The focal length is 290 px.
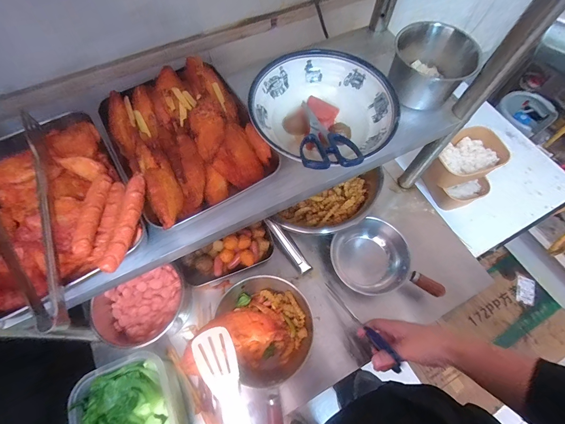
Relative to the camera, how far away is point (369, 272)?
25.03 inches

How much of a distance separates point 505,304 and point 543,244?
32.1 centimetres

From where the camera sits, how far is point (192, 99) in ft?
1.392

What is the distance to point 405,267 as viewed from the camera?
592 millimetres

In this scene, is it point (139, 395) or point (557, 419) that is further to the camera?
point (139, 395)

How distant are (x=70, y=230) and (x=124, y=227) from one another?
78 mm

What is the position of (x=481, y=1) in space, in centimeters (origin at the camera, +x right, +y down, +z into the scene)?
(50.3, -53.1, 72.6)

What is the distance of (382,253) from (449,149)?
12.33 inches

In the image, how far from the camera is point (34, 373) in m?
0.470

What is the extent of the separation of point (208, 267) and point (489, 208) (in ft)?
2.394

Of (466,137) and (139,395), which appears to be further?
(466,137)

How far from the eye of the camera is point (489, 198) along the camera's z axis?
76.0 cm

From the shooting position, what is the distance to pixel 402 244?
0.603m

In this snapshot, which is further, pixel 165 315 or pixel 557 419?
pixel 165 315

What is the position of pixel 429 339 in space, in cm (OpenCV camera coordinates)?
(22.2, 19.2, 43.5)

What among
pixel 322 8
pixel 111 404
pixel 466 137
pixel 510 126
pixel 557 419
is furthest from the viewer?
pixel 510 126

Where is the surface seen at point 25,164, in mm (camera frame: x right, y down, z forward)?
(-328, -60, 368)

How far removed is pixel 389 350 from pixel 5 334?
51.2cm

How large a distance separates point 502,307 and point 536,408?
47.45 inches

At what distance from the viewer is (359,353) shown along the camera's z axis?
62.6 cm

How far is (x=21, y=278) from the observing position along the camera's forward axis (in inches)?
12.31

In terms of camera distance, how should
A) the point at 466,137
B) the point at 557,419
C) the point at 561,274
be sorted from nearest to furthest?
the point at 557,419, the point at 466,137, the point at 561,274

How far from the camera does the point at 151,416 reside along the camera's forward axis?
1.509ft
